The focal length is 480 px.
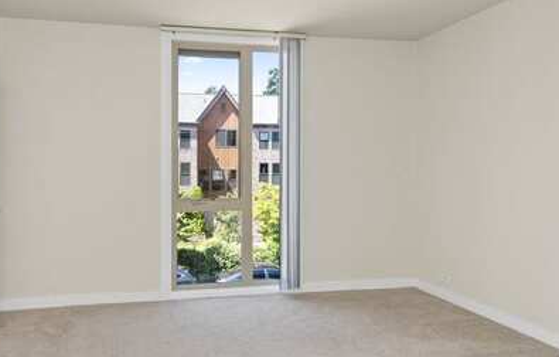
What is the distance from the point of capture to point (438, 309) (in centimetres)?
428

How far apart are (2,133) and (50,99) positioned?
1.61 feet

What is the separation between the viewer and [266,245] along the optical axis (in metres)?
4.78

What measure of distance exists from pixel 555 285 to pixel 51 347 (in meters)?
3.40

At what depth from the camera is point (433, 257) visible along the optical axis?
4.80m

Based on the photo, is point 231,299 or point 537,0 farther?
point 231,299

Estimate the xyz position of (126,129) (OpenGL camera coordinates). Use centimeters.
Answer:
(-136, 43, -413)

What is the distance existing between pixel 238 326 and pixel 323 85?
2412mm

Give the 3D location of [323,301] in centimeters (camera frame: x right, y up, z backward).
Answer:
(37, -110, -439)

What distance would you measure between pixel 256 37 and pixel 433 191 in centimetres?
222

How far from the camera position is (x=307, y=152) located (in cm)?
468

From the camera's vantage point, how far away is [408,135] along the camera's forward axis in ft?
16.6

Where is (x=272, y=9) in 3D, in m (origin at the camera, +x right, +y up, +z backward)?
(-0.07, 1.34, -3.84)

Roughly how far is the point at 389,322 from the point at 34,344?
2.62 metres

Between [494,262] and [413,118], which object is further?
[413,118]

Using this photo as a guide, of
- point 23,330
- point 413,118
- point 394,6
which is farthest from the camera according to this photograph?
point 413,118

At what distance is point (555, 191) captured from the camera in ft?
11.6

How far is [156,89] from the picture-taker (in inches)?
166

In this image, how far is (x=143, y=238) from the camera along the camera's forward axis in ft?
13.7

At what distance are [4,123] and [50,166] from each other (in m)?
0.51

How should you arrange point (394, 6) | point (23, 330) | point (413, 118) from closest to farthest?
1. point (23, 330)
2. point (394, 6)
3. point (413, 118)

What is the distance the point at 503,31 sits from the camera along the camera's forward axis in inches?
155

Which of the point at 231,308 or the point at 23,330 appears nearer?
the point at 23,330
